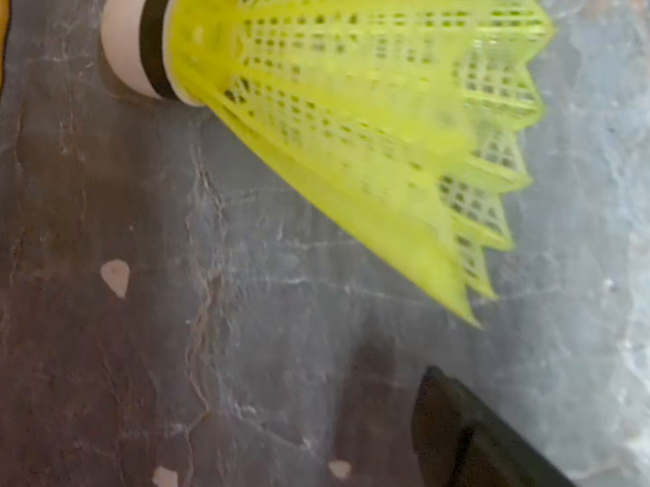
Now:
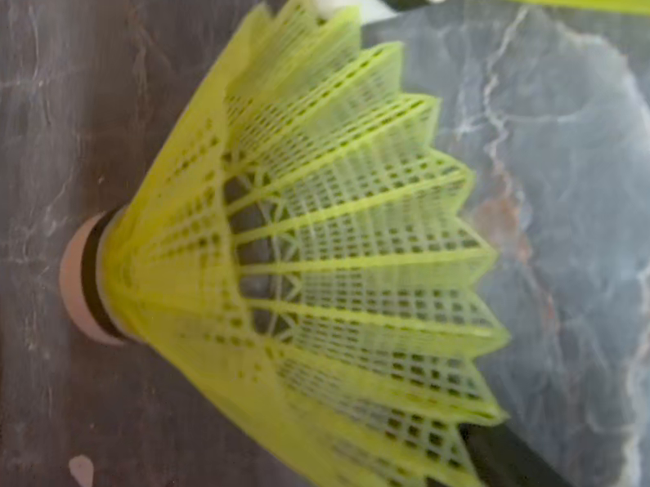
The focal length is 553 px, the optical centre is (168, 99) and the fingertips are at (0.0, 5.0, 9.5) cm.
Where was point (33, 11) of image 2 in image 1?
out of view
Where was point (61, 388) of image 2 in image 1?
[98, 192]
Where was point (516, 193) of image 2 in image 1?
out of view
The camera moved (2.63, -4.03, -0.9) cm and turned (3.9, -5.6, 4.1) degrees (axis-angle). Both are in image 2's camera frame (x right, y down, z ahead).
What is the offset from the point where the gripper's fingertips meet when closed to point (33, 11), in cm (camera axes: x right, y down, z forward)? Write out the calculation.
In image 1: out of view, so can't triangulate
Estimated depth ≈ 14.8 cm
Right of the camera ≈ -3.6 cm
Down from the camera ≈ -2.2 cm
From the fingertips = (right, down, depth) - fingertips = (-3.6, -2.2, 14.8) - (0.0, 5.0, 9.5) = (-3.6, -7.2, 5.3) cm
If I closed now, would that point be between the fingertips? no
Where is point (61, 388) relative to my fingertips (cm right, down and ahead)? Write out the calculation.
In image 1: (98, 192)
Lens distortion: small, but non-square pixels can throw off triangulation
Estimated depth ≈ 14.8 cm
Right of the camera ≈ -2.9 cm
Down from the camera ≈ 7.3 cm
From the fingertips = (right, down, depth) - fingertips = (-2.9, 7.3, 14.8) - (0.0, 5.0, 9.5) = (-2.9, 2.3, 5.3) cm
If I closed now, would that point be between the fingertips? no
